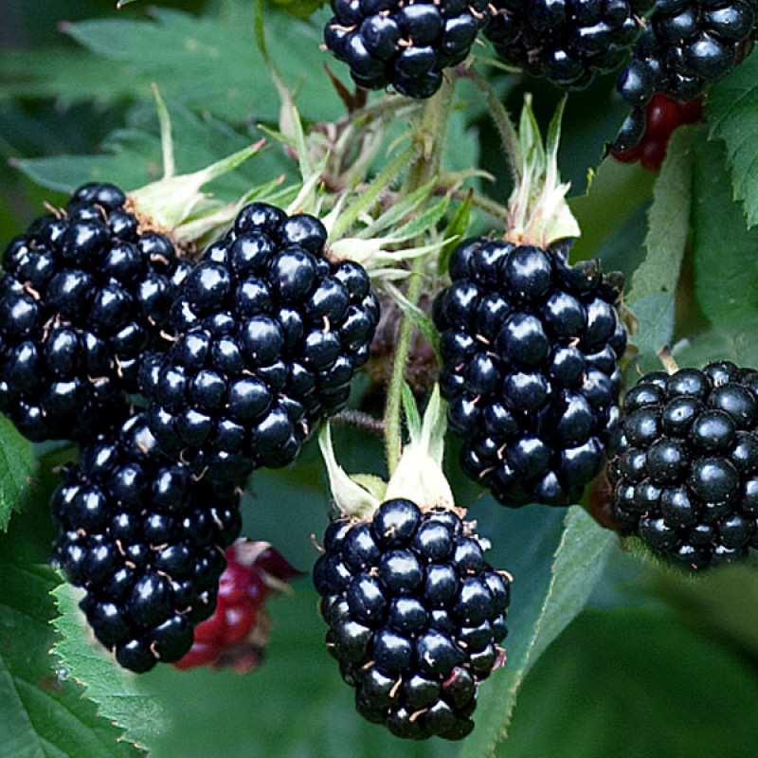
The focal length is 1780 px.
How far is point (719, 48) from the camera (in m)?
0.169
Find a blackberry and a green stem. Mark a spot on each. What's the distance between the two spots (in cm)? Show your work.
Blackberry: pixel (260, 345), depth ≈ 16.0 cm
Green stem: pixel (416, 178), depth ≈ 18.4 cm
Difference in the image plane ≈ 2.3 cm
Depth difference = 18.4 - 16.0 = 2.4 cm
Straight-line distance = √(difference in the image plane² + depth difference²) = √(2.3² + 2.4²) = 3.3 cm
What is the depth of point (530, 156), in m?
0.180
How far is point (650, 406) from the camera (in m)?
0.170
